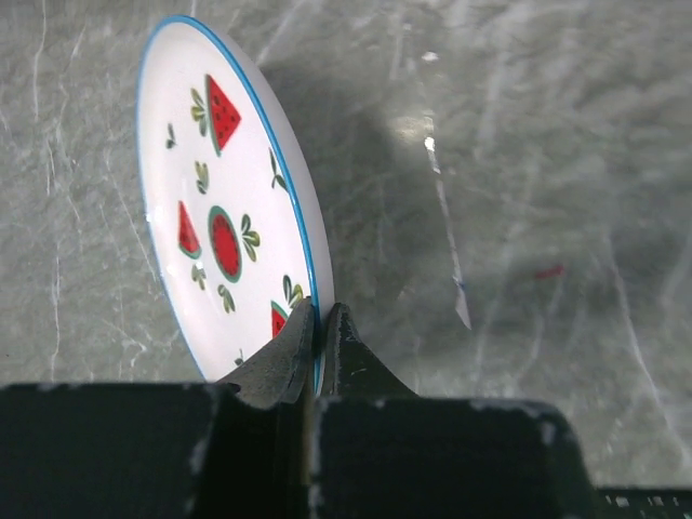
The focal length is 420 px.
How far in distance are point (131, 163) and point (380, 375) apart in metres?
0.278

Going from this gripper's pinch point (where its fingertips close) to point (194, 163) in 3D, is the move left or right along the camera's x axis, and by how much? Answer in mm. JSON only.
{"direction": "left", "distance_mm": 75}

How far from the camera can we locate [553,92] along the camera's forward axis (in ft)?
0.683

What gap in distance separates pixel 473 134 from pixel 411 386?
0.501ft

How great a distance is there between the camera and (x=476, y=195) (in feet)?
0.751

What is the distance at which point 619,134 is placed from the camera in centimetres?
20.3

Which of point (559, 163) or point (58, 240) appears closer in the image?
point (559, 163)

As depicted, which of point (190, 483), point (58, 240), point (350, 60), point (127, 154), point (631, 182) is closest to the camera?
point (190, 483)

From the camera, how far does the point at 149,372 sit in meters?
0.330

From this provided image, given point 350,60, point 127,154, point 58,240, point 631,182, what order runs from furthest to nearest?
point 58,240, point 127,154, point 350,60, point 631,182

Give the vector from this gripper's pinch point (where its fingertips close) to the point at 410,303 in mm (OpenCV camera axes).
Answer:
(45, 7, 103)

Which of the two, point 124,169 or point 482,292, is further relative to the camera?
point 124,169

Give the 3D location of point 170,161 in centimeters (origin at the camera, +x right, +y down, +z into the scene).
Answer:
(-10.1, -5.8, 24.3)

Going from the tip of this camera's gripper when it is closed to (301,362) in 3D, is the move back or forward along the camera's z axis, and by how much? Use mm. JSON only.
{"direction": "back", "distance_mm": 58}

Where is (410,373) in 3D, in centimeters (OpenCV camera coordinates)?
(4.1, 6.9, 26.2)

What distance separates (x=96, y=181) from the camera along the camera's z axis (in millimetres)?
308

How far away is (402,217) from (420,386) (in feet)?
0.344

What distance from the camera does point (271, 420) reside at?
45mm

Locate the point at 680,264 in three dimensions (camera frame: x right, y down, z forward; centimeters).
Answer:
(16.5, 0.1, 20.6)

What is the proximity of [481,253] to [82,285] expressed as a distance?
0.990ft

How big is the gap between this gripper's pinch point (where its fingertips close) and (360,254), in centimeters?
11.0

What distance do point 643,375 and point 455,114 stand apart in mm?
170

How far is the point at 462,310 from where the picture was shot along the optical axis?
24.4cm

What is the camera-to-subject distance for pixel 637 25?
193mm

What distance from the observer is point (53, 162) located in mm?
317

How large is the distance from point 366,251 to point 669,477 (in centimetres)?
20.7
